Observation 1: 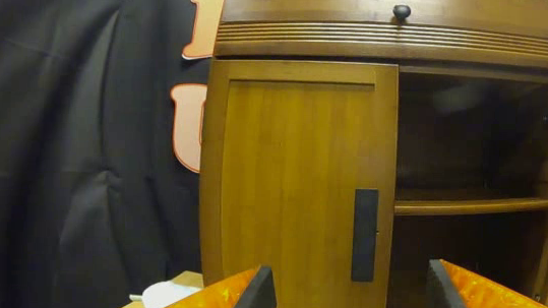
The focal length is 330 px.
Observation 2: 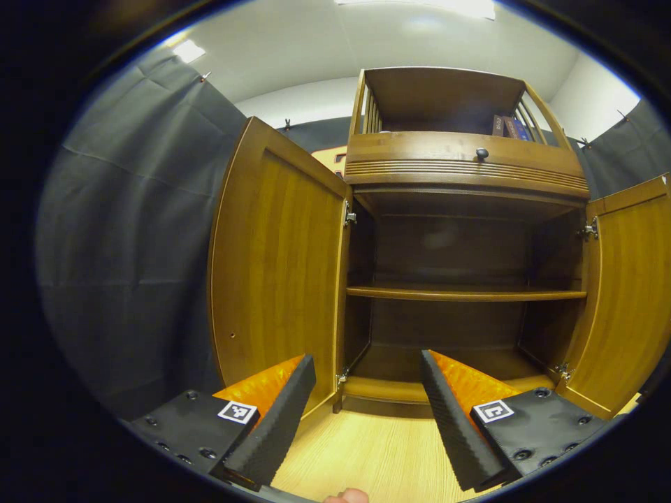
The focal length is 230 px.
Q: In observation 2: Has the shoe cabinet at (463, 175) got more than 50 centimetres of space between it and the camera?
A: No.
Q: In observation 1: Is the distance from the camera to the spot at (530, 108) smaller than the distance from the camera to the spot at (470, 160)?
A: Yes.
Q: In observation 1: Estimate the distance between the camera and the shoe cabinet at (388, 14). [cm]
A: 42.7 centimetres.
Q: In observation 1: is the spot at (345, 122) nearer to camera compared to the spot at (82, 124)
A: Yes.
